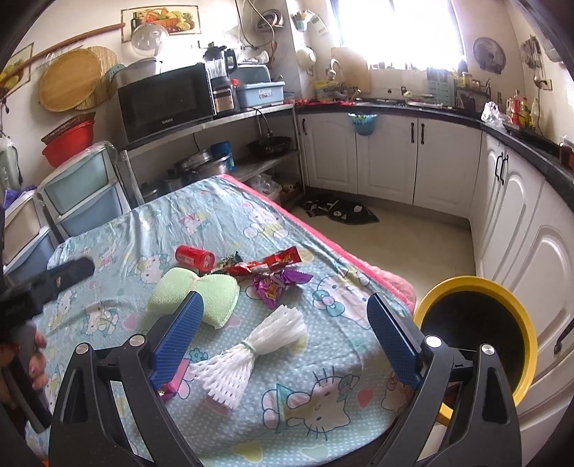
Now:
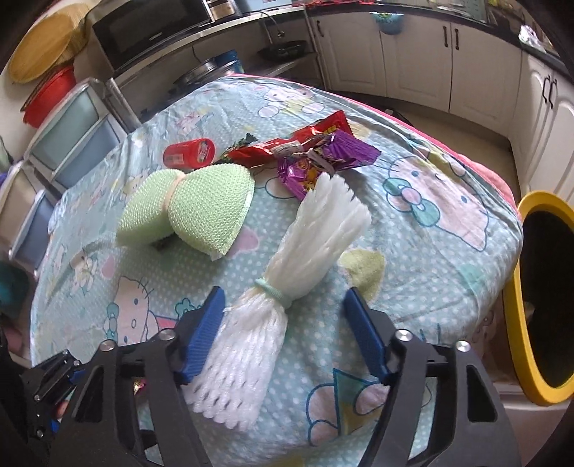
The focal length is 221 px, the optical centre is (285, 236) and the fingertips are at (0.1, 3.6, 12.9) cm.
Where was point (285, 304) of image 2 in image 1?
[256, 356]
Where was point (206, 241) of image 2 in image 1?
[213, 319]
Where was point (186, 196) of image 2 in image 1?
[201, 292]
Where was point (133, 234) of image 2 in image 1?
[163, 307]
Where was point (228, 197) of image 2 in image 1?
[225, 297]
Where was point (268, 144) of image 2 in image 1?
[249, 264]
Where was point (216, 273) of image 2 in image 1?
[215, 336]
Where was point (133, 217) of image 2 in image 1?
[165, 297]
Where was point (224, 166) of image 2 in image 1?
[222, 276]
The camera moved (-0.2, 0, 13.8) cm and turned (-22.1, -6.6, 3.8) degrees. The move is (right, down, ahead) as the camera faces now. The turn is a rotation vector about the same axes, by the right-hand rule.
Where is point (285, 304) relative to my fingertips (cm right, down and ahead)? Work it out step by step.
In image 1: (256, 356)
Lens distortion: too large to triangulate
Depth by eye ≈ 11.5 cm
Right of the camera ≈ 0.0 cm
Down from the camera ≈ 3.7 cm
Offset = (right, down, depth) − fingertips = (0.0, 3.7, 11.5) − (0.1, 3.6, 12.9) = (-0.1, 0.1, -1.4) cm
Is that point where the fingertips would close? yes
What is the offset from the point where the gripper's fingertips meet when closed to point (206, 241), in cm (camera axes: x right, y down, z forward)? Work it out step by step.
In image 1: (213, 319)
Lens distortion: too large to triangulate
Depth by eye ≈ 14.0 cm
Right of the camera ≈ -5.2 cm
Down from the camera ≈ 0.4 cm
Offset = (right, down, depth) − fingertips = (-5.2, 0.4, 14.0) − (0.1, 3.6, 12.9) = (-5.3, -3.2, 1.1) cm
Is that point where the fingertips would close? no
